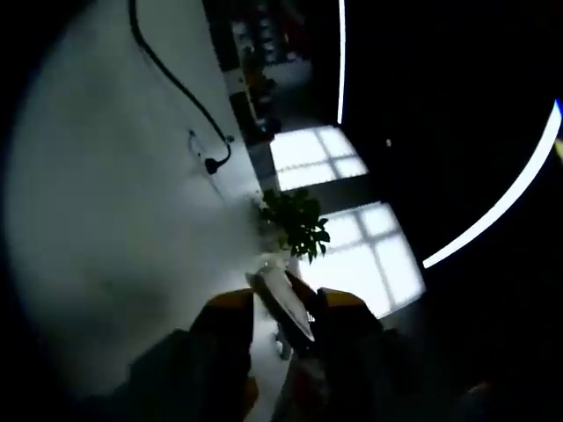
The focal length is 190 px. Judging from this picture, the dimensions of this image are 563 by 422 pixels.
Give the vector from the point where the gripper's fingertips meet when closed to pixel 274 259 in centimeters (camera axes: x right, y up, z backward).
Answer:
(-6.0, -19.6, -74.6)

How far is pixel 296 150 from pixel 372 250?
2.50 meters

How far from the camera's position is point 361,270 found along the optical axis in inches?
94.36

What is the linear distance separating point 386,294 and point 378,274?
32.6 cm

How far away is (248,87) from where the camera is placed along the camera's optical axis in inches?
93.98

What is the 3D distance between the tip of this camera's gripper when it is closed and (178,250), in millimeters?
153

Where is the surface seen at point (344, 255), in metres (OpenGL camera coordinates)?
(0.843, -0.678, -2.547)

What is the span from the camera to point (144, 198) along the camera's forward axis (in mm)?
151

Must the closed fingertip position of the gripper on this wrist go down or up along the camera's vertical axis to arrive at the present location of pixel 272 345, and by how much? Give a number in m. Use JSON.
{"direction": "down", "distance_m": 0.402}

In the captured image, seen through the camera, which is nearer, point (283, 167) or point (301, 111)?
point (283, 167)

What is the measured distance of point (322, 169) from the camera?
345.4cm

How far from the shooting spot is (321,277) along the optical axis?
2412 mm

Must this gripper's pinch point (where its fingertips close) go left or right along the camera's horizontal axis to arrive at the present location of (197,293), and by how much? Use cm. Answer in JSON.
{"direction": "left", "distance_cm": 12.0}

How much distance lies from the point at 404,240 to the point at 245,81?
356.9 cm

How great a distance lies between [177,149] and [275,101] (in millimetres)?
5104

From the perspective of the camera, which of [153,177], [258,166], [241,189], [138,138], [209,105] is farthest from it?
[258,166]

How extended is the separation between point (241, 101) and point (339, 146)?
2.28 m

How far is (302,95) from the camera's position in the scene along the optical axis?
14.743ft

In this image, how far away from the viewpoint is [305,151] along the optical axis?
3770 millimetres

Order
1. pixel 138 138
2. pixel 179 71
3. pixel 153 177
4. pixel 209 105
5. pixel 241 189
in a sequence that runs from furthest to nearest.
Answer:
pixel 241 189 → pixel 209 105 → pixel 179 71 → pixel 153 177 → pixel 138 138

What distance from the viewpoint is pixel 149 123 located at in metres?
0.16

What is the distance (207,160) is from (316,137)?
406.5 cm

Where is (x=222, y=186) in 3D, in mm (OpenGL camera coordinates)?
(-167, 57, -453)

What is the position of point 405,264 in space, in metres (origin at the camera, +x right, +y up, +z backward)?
(1.837, -0.857, -2.340)

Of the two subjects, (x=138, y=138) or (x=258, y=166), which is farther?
(x=258, y=166)

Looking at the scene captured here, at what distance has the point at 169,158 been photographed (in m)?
0.21

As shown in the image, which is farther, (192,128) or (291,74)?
(291,74)
